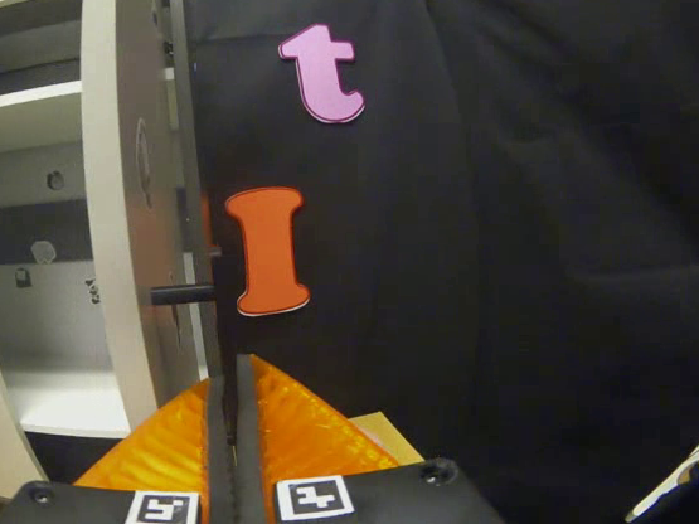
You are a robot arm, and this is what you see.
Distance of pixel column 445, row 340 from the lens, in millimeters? 1238
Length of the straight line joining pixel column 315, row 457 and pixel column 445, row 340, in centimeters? 122.1
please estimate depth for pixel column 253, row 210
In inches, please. 39.0
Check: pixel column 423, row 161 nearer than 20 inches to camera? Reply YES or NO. NO
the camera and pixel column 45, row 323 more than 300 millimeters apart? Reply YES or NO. YES
